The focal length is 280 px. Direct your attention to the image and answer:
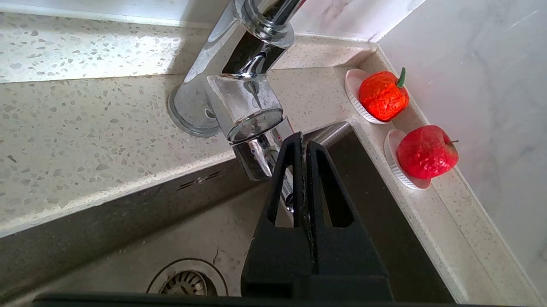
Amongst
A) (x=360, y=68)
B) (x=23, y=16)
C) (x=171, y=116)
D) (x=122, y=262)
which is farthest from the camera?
(x=360, y=68)

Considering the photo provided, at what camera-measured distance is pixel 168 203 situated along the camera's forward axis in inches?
11.05

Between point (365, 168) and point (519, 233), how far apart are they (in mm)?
256

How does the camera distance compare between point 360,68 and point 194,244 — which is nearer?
point 194,244

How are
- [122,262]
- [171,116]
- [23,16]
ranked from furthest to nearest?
1. [122,262]
2. [171,116]
3. [23,16]

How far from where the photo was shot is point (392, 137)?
1.478ft

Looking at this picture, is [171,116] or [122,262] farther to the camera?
[122,262]

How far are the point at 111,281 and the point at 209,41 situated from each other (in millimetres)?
299

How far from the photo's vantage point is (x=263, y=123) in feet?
0.628

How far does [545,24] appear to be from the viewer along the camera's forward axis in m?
0.357

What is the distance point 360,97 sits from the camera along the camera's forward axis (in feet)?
1.517

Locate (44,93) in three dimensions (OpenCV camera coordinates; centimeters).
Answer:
(-15.2, -4.3, 18.4)

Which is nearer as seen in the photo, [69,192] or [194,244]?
[69,192]

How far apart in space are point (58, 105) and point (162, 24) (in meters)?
0.094

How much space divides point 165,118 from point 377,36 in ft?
1.392

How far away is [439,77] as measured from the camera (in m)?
0.454

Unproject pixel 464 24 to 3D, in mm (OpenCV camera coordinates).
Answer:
(291, -203, 416)

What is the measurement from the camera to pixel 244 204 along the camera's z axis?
488 mm

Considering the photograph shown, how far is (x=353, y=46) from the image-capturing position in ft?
1.469

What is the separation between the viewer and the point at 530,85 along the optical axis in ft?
1.242

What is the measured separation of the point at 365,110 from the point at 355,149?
64mm

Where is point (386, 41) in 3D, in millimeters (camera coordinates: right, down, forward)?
(207, -211, 501)

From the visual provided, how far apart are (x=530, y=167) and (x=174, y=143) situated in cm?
48.8
